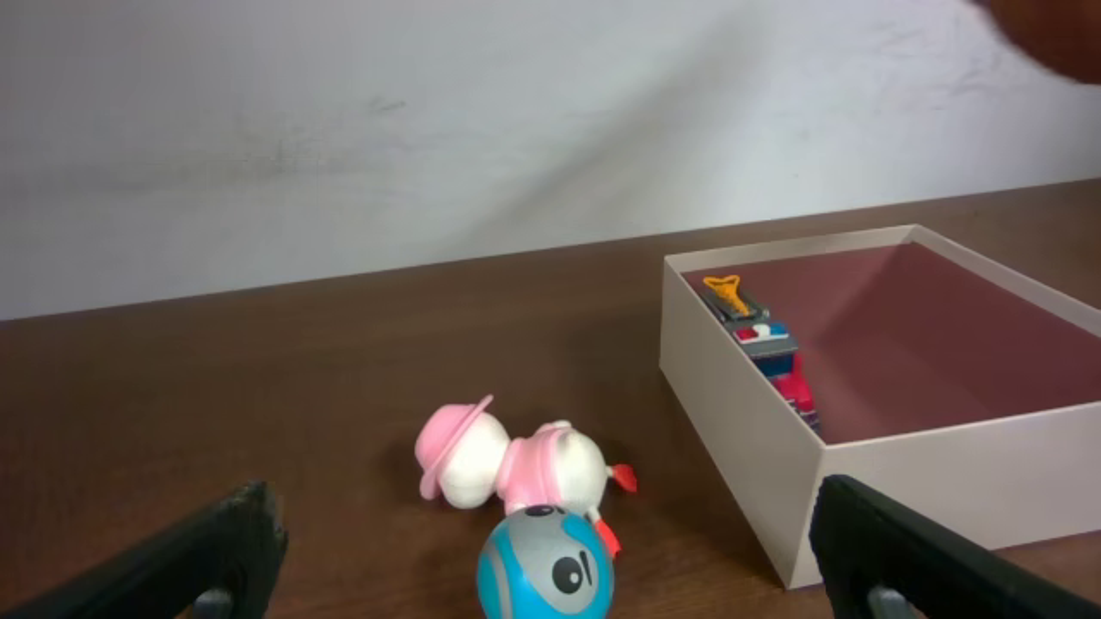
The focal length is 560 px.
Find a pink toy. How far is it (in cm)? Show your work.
Position in the image: (544, 470)
Opposite edges: (418, 435), (603, 490)
Size in the image = √((603 - 418)² + (490 - 435)²) = 193 px
Actual size ≈ 10.4 cm
Distance = focal length × actual size / size in the image = 560 × 10.4 / 193 = 30.2 cm
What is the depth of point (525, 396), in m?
0.407
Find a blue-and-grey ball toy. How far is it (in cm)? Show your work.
Position in the image: (544, 561)
Opposite edges: (479, 562), (609, 562)
Size in the image = 609 - 479 = 130 px
Actual size ≈ 5.5 cm
Distance = focal length × actual size / size in the image = 560 × 5.5 / 130 = 23.7 cm
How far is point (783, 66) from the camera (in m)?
0.596
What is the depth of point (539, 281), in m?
0.571
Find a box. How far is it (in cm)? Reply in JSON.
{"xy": [950, 351], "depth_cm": 37.3}
